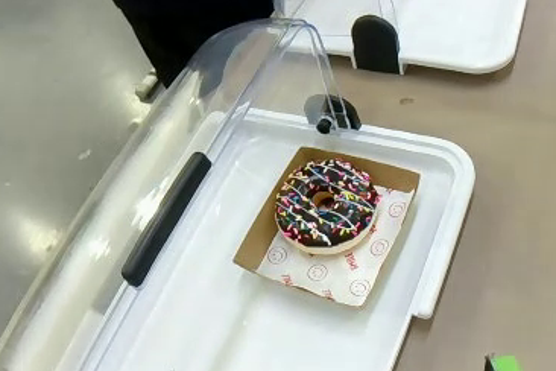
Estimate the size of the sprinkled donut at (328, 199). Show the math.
True span ≈ 9.2 cm
Edge pixels: (301, 249), (351, 164)
Apparent span = √((351 − 301)² + (249 − 164)²) = 99 px
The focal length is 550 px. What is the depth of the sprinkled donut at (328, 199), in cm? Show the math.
Depth = focal length × true span ÷ apparent span = 550 × 9.2 ÷ 99 = 51.1 cm
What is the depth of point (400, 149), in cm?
53.2
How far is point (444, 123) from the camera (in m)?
0.57
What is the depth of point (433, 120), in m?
0.58
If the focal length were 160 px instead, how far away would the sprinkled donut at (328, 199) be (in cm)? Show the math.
Depth = focal length × true span ÷ apparent span = 160 × 9.2 ÷ 99 = 14.9 cm
